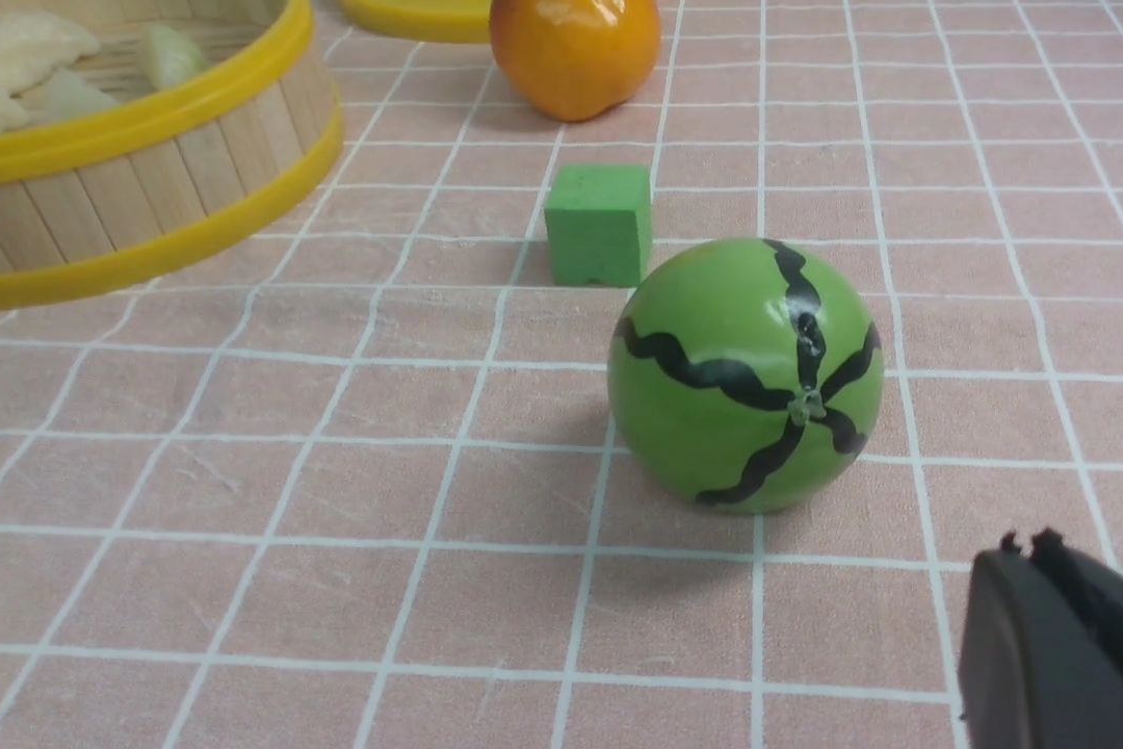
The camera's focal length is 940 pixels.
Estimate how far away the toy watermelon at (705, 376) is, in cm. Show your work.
Real size ≈ 7.4 cm
Edge pixels: (607, 376), (883, 376)
Size in pixels = 883 − 607 = 276 px
Distance from the camera = focal length × real size / size in pixels = 940 × 7.4 / 276 = 25.2 cm
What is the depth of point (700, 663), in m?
0.249
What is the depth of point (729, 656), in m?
0.249
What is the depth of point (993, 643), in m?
0.099
